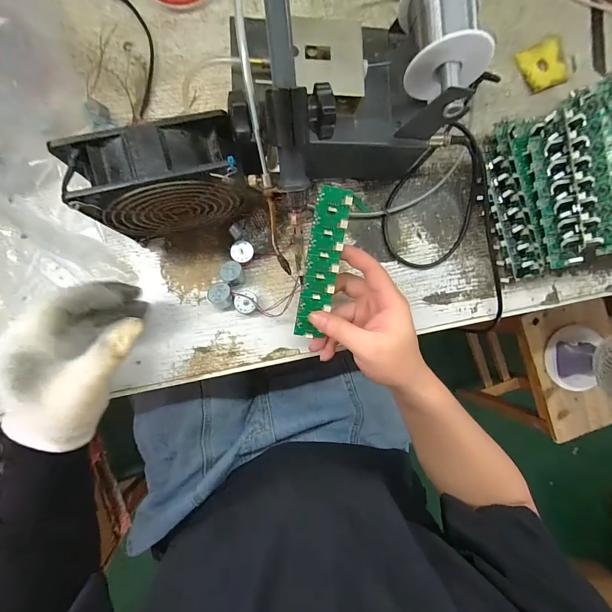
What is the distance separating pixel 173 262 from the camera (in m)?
0.321

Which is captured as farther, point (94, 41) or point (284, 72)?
point (94, 41)

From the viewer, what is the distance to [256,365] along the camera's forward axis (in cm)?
32.7

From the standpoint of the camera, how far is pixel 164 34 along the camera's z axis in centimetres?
32.5

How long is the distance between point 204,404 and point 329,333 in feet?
0.718

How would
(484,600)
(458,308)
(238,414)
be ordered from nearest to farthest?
(484,600) → (458,308) → (238,414)

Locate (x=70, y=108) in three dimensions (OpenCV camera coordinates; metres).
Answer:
(-0.235, -0.197, 0.304)

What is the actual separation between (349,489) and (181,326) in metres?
0.248

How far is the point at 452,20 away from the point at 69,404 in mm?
398

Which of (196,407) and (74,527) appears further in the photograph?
(196,407)

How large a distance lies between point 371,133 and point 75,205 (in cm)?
24.5

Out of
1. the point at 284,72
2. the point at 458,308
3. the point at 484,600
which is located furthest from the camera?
the point at 458,308

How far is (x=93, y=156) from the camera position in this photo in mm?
206

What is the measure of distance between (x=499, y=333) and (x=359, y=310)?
896 millimetres

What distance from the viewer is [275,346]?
1.079 feet

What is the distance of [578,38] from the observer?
1.262ft

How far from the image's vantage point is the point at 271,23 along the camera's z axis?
0.539 feet

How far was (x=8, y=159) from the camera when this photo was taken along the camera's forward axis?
0.952ft

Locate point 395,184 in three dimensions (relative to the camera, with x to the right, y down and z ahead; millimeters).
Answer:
(103, -140, 351)

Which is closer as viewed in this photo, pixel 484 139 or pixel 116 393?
pixel 116 393

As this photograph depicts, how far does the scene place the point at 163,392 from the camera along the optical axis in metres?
0.378

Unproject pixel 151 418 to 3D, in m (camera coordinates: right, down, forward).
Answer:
(-0.198, 0.144, 0.390)

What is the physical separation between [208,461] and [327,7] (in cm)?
56.5
